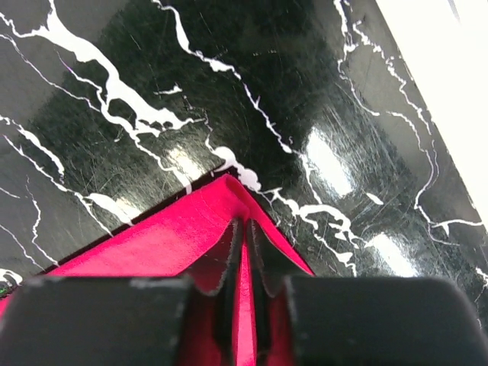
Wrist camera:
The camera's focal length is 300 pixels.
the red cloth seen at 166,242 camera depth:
16 cm
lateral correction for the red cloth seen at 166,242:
left: 4 cm
